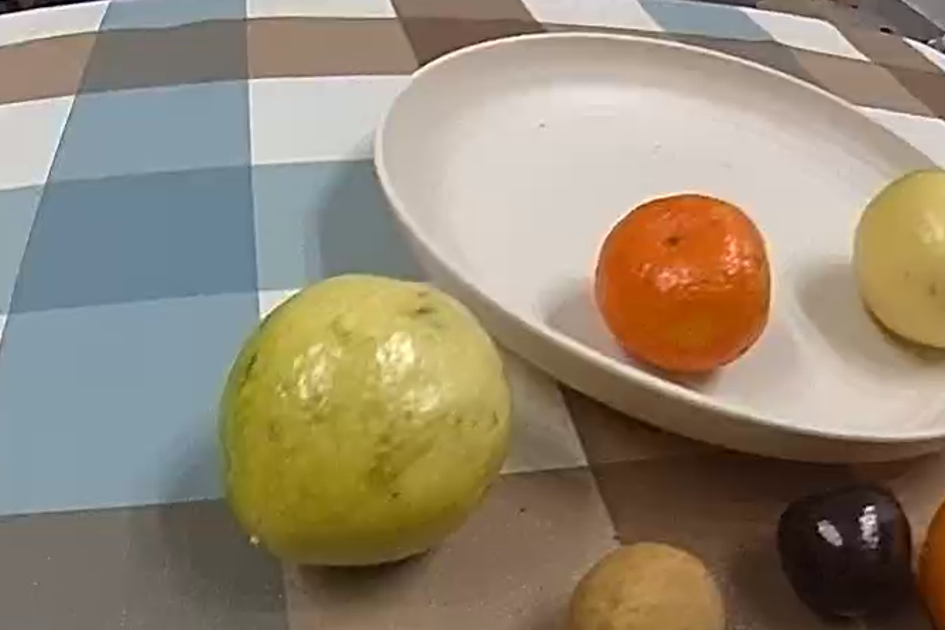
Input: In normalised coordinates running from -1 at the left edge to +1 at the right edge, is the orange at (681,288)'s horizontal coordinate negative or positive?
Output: Positive.
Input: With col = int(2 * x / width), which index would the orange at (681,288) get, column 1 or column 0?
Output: Column 1.
